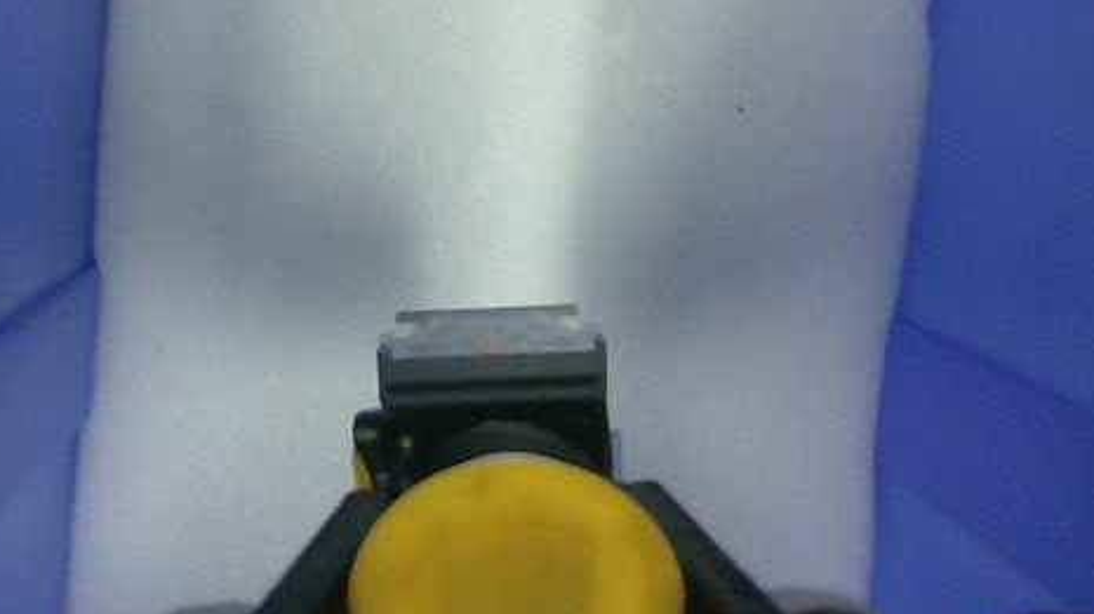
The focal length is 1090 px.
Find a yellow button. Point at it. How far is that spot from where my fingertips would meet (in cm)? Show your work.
Where the fingertips would meet: pixel (499, 539), depth ~ 16.0 cm
Yellow button: pixel (516, 586), depth ~ 11.9 cm
Ahead = object depth - fingertip depth = 11.9 - 16.0 = -4.1 cm
Right of the fingertips ~ -0.1 cm
Down from the fingertips ~ -1.0 cm
Straight-line distance = sqrt(ahead**2 + right**2 + down**2) = sqrt((-4.1)**2 + (-0.1)**2 + (-1.0)**2) = 4.2 cm
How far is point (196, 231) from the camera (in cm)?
22.4
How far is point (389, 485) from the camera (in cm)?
16.2
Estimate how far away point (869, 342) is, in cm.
23.3
